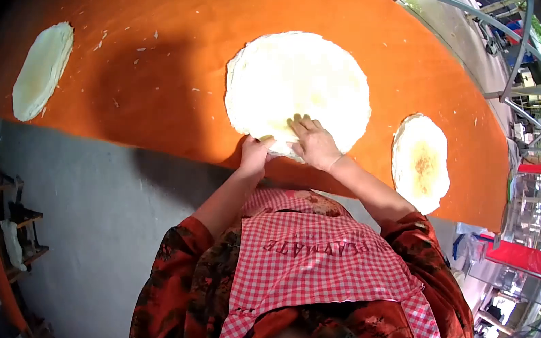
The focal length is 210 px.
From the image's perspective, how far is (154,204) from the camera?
1.185 meters

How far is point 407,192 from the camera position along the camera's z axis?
2.114 feet

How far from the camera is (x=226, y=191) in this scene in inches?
16.39

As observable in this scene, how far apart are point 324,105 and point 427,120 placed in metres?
0.494

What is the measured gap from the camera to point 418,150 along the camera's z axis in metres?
0.662

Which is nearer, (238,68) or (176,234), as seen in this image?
(176,234)

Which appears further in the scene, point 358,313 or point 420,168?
point 420,168

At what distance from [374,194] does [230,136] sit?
35.8cm

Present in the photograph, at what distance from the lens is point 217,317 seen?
161mm

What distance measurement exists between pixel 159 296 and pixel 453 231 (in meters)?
3.308

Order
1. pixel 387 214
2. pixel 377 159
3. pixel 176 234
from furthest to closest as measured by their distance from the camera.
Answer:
1. pixel 377 159
2. pixel 387 214
3. pixel 176 234

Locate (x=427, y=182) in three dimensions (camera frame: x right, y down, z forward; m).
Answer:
(0.639, 0.042, 0.678)

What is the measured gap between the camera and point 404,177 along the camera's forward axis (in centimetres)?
63.6

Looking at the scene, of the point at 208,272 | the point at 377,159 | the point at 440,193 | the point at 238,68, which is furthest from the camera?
the point at 440,193

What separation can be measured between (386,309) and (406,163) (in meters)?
0.643

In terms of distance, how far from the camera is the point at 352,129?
0.555 m

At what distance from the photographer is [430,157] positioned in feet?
2.246

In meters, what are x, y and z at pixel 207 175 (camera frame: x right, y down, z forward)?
(-0.359, 0.036, 1.160)

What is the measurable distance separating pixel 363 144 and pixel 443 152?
0.484 meters

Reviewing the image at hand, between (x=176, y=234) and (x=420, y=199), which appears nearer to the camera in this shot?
(x=176, y=234)

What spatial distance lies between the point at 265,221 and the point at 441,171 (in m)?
0.870

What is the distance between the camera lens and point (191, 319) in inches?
6.27

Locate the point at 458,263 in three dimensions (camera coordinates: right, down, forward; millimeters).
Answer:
(2957, 1418, 2014)
